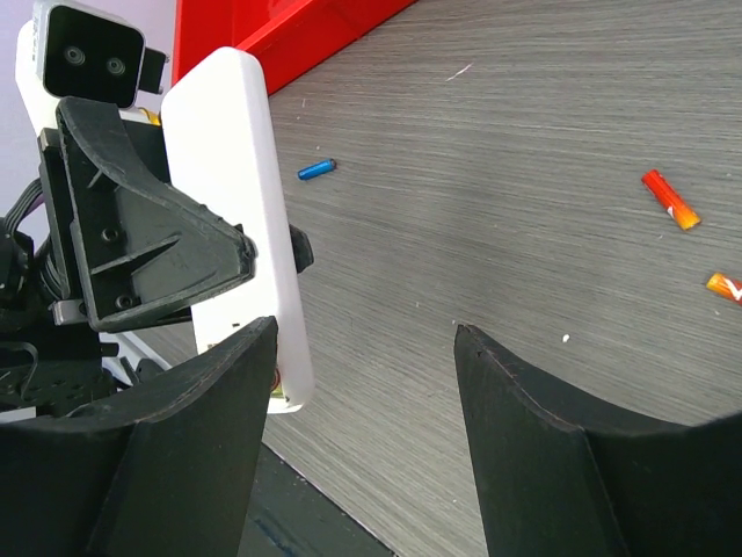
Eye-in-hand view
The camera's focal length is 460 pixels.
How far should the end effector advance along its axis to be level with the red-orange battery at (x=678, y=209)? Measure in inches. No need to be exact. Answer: 5
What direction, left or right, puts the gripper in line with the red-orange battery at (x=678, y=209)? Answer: right
